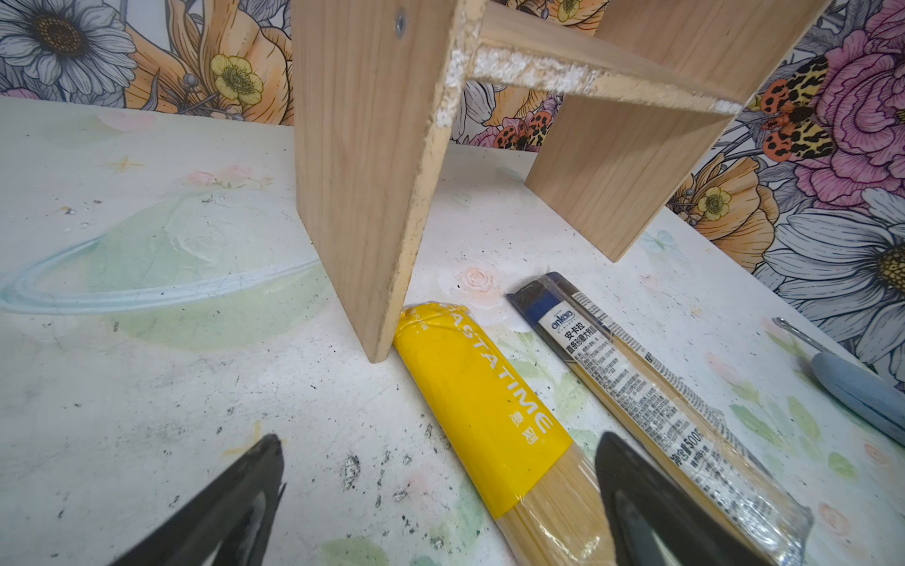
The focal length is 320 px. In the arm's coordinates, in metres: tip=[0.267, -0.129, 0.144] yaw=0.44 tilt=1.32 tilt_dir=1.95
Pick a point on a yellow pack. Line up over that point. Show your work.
Yellow pack: at (507, 435)
Spot straight below the gripper: (376, 552)
Offset right in the image ≈ 0.077 m
Offset up in the image ≈ 0.056 m
Image right, in the arm's axes = (cos(yaw), sin(yaw)) = (cos(0.44), sin(0.44)) = (0.905, 0.426)
Image up, in the arm's axes = (-sin(yaw), cos(yaw)) = (-0.426, 0.905)
Move = offset right · image right + offset up · image up = 0.077 · (0.905, 0.426) + 0.056 · (-0.426, 0.905) = (0.046, 0.083) m
Target = tip + move = (0.267, -0.129) + (0.046, 0.083) = (0.313, -0.046) m
Length of the move = √(0.046² + 0.083²) = 0.095 m
Already lined up (within 0.02 m)? 0.095 ≥ 0.02, so no
